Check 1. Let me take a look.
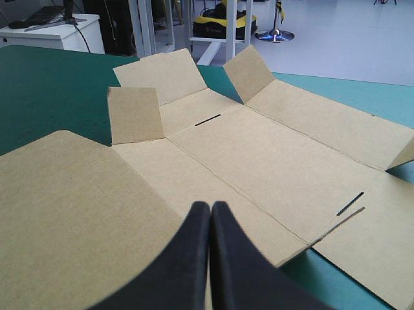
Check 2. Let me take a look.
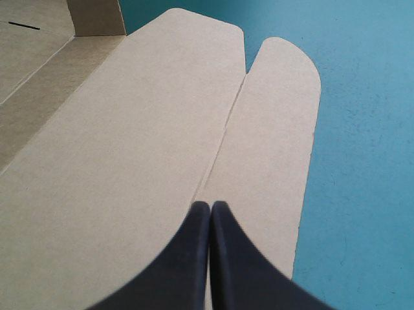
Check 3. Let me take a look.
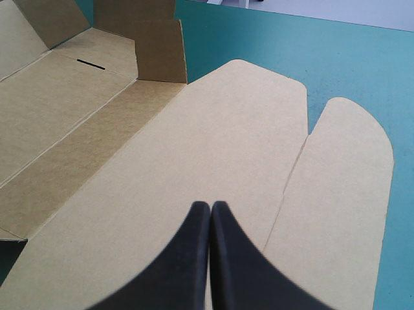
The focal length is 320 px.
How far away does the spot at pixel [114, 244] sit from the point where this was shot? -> I'd estimate 294 mm.
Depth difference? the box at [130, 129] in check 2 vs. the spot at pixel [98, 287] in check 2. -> Around 112 mm, I think.
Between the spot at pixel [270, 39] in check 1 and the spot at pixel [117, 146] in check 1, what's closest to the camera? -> The spot at pixel [117, 146] in check 1.
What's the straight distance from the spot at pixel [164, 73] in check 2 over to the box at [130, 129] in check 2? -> Around 109 mm, point to point.
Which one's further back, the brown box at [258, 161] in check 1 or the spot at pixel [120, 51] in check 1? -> The spot at pixel [120, 51] in check 1 is the more distant one.
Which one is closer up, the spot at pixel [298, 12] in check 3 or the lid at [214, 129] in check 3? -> The lid at [214, 129] in check 3.
